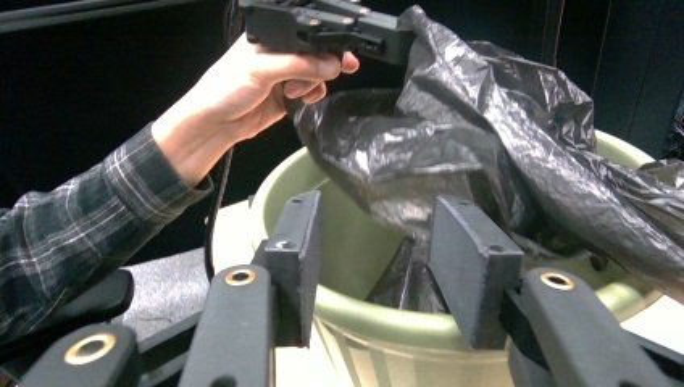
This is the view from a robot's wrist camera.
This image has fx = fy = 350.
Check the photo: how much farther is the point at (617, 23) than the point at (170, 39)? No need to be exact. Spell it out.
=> Eleven inches
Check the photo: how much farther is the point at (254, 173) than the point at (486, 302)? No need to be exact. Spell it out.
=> Forty-eight inches
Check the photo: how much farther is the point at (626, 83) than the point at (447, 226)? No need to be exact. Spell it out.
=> Fifty inches
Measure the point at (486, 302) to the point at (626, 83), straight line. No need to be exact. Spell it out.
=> Sixty-nine inches
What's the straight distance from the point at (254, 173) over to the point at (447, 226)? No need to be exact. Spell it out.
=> Fifty inches
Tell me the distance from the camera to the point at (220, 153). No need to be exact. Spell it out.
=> Twelve inches
